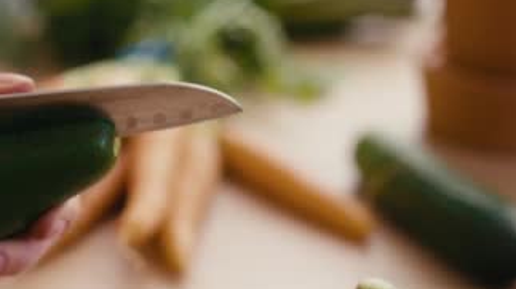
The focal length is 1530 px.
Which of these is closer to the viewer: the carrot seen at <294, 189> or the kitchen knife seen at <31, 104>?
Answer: kitchen knife
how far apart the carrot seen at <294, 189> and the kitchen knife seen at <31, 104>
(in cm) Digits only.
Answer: 32.1
